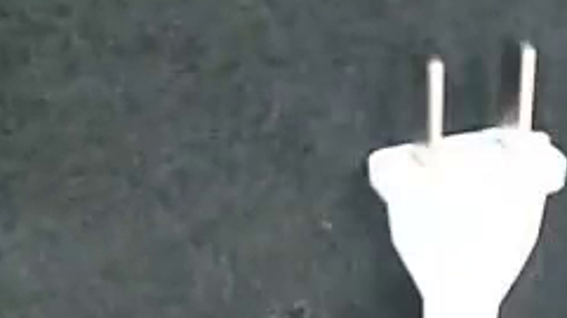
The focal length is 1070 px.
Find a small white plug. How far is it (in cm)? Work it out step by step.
Position in the image: (462, 194)
Endpoints: (394, 244), (544, 204)
Size in the image = √((544 - 394)² + (244 - 204)²) = 155 px
Actual size ≈ 2.2 cm
Depth = focal length · actual size / size in the image = 1070 · 2.2 / 155 = 15.2 cm
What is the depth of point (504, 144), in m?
0.147
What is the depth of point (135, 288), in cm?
14.5
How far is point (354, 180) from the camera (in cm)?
14.9
